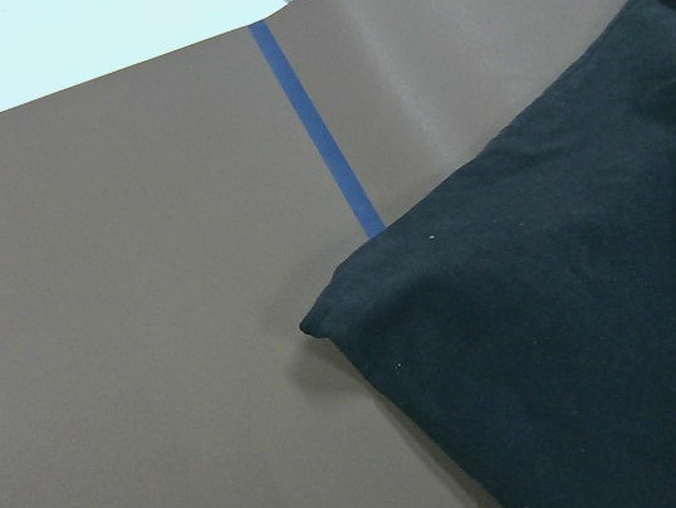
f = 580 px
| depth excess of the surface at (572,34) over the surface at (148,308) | 0.068 m. |
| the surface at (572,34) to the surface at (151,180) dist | 0.249 m. |
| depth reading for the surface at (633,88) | 0.310 m. |
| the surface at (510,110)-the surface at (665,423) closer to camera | The surface at (665,423). |
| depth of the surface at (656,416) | 0.247 m. |
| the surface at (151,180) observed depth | 0.293 m. |
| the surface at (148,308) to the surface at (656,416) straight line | 0.228 m. |
